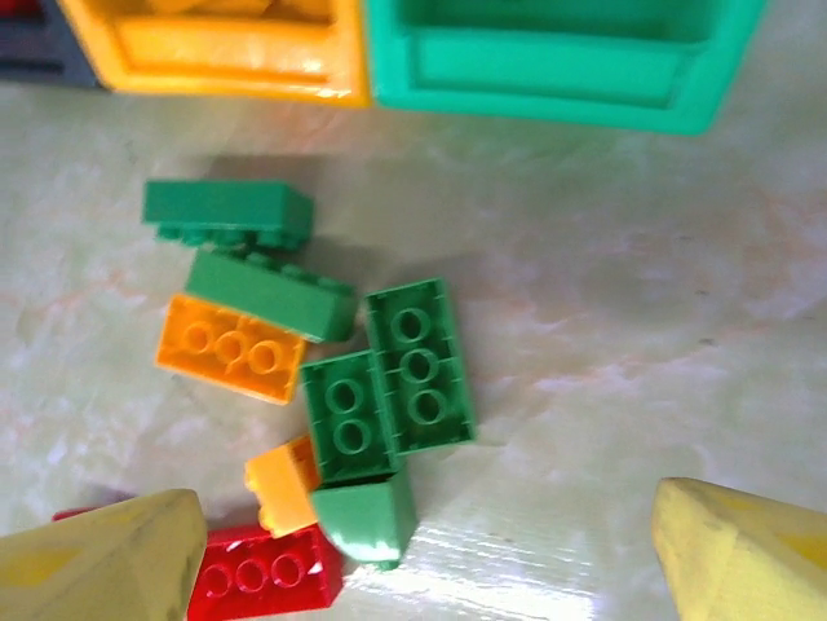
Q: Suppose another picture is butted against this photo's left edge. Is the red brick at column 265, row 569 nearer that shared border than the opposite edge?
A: Yes.
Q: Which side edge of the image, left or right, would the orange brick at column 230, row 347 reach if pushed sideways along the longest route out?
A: Right.
